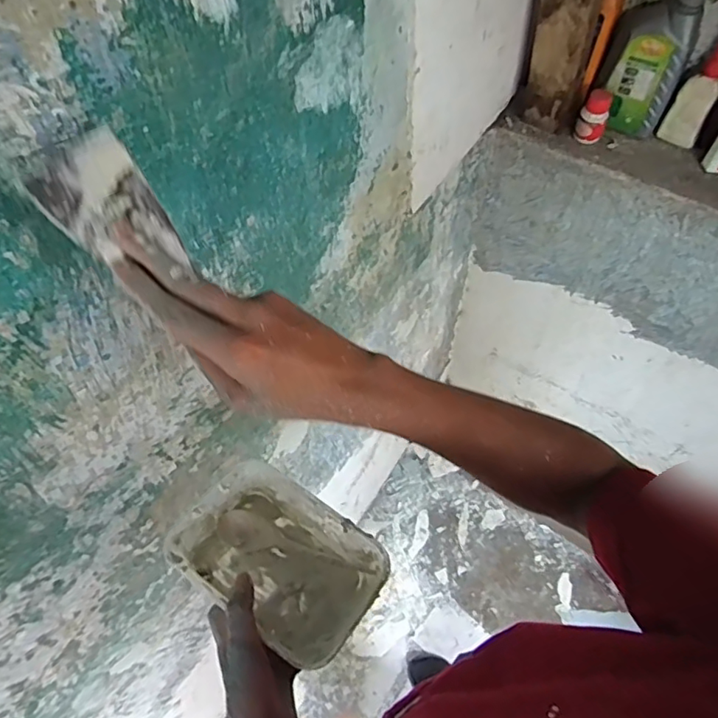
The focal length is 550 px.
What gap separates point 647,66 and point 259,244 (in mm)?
647

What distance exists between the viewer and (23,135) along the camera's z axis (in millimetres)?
306

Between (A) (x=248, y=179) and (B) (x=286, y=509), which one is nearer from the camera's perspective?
(A) (x=248, y=179)

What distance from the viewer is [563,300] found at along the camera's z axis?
43.47 inches

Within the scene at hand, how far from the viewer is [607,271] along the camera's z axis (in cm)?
99.4

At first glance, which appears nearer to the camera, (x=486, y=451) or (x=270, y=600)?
(x=486, y=451)

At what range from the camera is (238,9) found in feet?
1.266

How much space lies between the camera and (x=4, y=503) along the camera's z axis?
1.392 feet

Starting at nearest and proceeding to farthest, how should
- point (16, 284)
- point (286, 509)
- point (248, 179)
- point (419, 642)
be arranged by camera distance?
point (16, 284)
point (248, 179)
point (286, 509)
point (419, 642)

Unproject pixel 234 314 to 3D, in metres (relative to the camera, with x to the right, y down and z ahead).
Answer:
(-0.072, -0.026, 0.318)

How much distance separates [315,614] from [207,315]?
1.007 feet

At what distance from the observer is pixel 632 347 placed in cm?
108.5

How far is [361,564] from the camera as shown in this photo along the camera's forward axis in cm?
50.1

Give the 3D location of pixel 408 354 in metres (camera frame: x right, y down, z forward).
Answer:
(0.102, -0.010, 1.136)

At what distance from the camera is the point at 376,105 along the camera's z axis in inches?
23.32

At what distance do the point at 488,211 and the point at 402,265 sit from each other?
0.275 metres

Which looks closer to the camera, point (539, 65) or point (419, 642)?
point (539, 65)

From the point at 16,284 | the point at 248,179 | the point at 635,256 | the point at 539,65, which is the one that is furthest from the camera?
the point at 635,256

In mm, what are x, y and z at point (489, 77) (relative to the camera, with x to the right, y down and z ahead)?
(186, -399, 782)

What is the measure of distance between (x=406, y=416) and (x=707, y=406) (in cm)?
98.4

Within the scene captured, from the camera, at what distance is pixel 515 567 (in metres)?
1.460

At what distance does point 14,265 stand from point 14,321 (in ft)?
0.130

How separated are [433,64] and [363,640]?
131.0 cm
